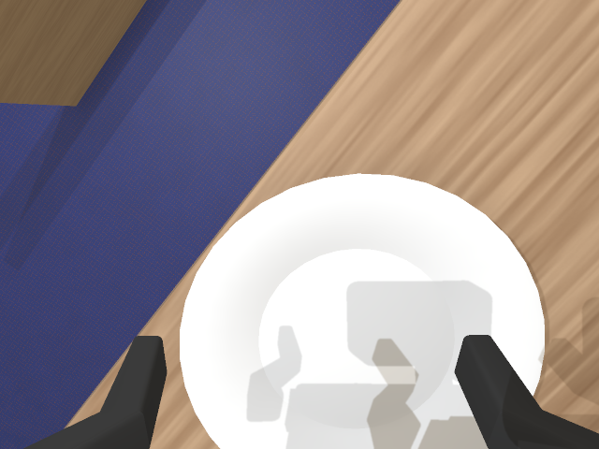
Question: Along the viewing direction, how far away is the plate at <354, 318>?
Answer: 24.5 centimeters.

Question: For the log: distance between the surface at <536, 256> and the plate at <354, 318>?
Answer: 9.3 centimeters.

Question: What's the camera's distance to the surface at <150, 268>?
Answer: 102.1 centimeters.

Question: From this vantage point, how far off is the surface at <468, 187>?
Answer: 23.6 centimeters.

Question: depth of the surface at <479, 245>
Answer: 22.8 centimeters.

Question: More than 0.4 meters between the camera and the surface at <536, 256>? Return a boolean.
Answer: False

